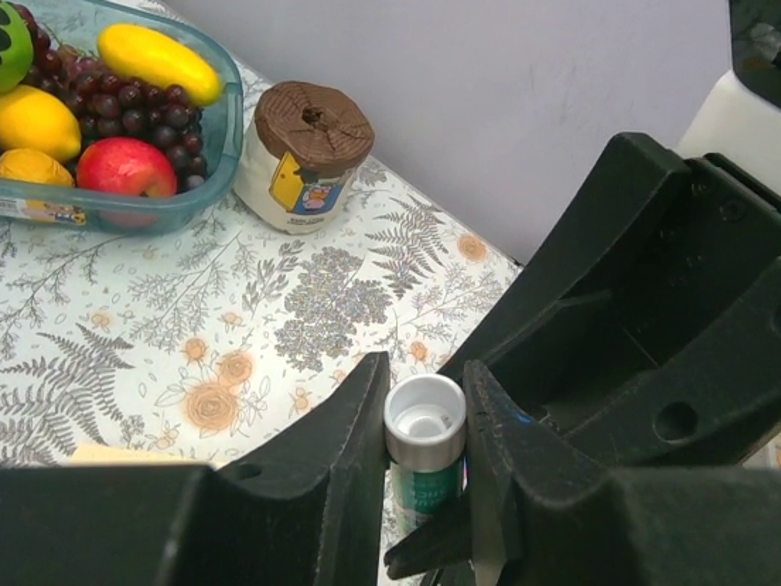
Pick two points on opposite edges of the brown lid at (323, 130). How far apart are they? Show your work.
Real size: about 11.1 cm
Endpoints: (258, 105), (370, 148)
Size in pixels = sqrt((370 - 258)^2 + (148 - 105)^2) = 120 px
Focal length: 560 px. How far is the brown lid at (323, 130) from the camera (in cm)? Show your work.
Depth = focal length * real size / size in pixels = 560 * 11.1 / 120 = 51.8 cm
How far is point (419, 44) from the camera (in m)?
0.62
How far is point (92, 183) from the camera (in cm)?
47.1
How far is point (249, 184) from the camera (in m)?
0.55
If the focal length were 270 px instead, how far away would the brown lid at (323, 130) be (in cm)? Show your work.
Depth = focal length * real size / size in pixels = 270 * 11.1 / 120 = 25.0 cm
